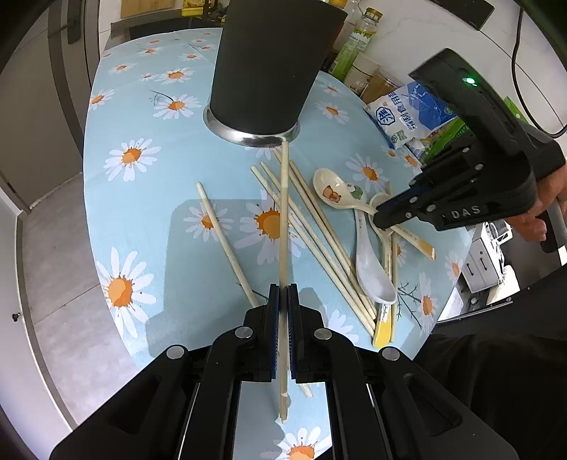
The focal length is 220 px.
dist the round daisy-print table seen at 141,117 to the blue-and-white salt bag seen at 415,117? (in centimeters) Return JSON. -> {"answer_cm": 42.3}
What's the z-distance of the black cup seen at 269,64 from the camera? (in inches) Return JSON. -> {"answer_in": 5.5}
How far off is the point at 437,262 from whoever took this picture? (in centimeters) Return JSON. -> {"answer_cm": 23.1}
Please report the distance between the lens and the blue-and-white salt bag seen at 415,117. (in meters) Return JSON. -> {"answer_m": 0.297}
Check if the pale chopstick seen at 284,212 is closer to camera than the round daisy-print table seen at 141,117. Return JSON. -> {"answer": true}
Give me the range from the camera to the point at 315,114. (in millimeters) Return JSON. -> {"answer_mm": 283}
